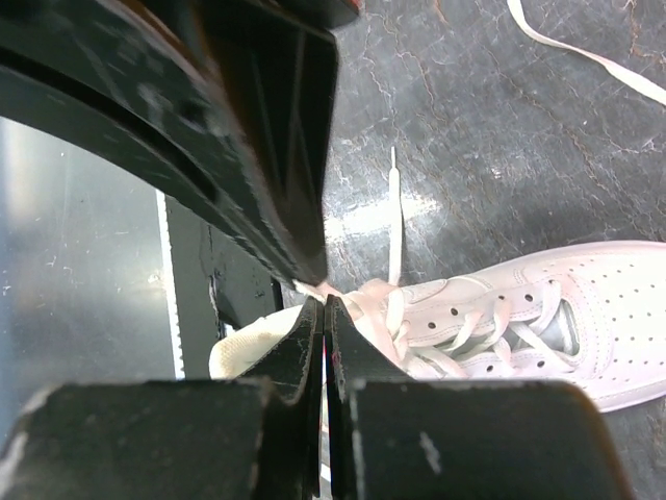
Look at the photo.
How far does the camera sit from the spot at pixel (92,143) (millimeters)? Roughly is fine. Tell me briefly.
It's roughly 93 mm from the lens.
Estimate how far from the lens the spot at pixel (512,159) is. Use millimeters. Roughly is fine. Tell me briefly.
About 285 mm.
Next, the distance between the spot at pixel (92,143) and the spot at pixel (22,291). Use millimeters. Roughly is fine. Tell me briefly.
roughly 562 mm
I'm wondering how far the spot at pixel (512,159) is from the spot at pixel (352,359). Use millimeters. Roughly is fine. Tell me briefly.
Roughly 248 mm.
